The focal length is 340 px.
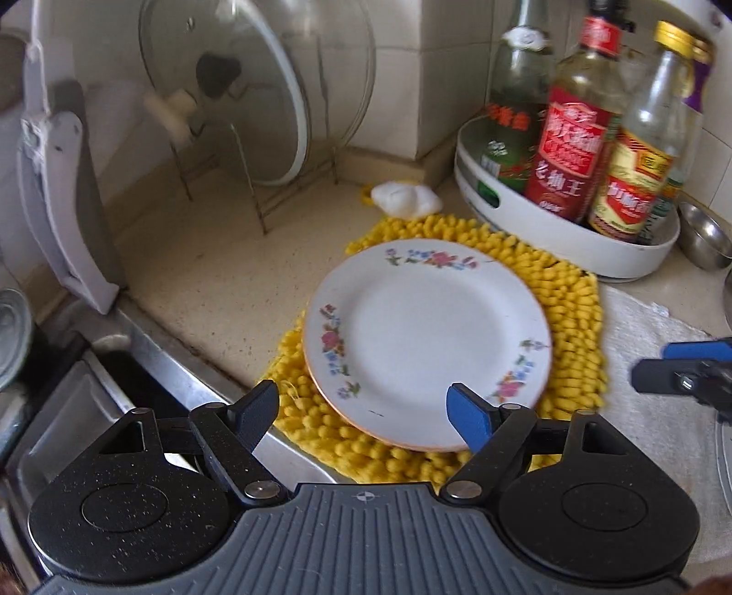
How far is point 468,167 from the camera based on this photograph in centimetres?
31.7

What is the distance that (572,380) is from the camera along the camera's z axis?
20.5 centimetres

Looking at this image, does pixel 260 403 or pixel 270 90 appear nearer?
pixel 260 403

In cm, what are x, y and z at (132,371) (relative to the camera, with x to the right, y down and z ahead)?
(-20.3, 5.5, 24.7)

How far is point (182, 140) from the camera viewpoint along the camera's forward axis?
0.248 metres

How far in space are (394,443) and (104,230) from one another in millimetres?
309

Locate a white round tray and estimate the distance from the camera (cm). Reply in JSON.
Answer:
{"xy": [563, 243], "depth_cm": 26.3}

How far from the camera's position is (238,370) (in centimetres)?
23.8

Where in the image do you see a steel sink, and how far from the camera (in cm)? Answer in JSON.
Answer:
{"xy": [83, 412], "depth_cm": 21.9}

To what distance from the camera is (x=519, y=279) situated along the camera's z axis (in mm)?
249

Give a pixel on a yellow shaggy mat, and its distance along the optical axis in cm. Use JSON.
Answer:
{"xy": [570, 293], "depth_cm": 24.9}

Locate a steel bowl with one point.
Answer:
(702, 236)

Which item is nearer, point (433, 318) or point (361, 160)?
point (433, 318)

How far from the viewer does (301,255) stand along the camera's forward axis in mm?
313

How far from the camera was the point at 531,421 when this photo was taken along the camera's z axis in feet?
0.288

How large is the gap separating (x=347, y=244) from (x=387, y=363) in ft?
0.470

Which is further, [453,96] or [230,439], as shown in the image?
[453,96]

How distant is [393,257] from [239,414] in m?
0.198

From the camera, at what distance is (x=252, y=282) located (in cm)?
29.4

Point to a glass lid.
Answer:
(220, 87)

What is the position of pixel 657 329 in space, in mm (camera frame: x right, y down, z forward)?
(281, 19, 237)

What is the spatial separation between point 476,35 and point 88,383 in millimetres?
604
